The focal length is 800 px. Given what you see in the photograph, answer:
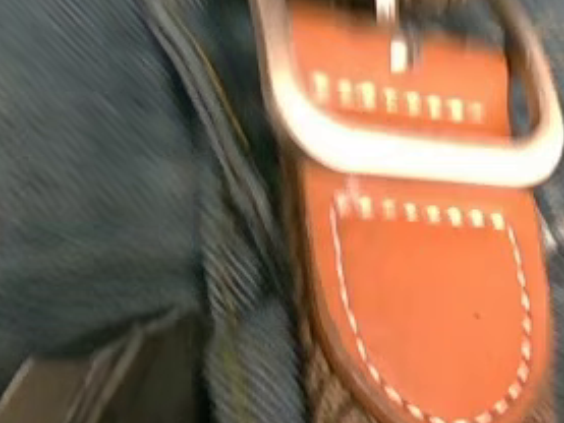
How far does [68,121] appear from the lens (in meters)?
0.110

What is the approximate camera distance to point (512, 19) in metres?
0.116

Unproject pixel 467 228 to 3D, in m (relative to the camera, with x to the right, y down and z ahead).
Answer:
(0.023, 0.002, 0.096)

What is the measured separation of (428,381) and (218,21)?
5.8cm

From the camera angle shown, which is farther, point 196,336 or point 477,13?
point 477,13

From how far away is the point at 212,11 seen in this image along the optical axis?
0.115 metres

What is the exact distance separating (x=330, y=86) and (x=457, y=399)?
0.132 ft

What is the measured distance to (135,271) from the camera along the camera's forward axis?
0.333 feet

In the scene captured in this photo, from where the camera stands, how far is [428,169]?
97mm

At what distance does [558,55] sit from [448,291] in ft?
0.189

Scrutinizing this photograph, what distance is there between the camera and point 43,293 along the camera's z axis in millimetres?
101

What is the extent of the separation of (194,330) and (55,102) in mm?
39

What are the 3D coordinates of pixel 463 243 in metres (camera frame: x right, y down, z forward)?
(0.022, 0.004, 0.095)

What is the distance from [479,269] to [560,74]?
50 mm

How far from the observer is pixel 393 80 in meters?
0.101

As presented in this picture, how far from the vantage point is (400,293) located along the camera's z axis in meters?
0.091

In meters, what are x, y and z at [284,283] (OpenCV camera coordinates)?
(0.000, 0.008, 0.095)

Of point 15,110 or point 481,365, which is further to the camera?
point 15,110

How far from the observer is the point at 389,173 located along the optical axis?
96 mm

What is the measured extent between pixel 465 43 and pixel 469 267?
3.2cm
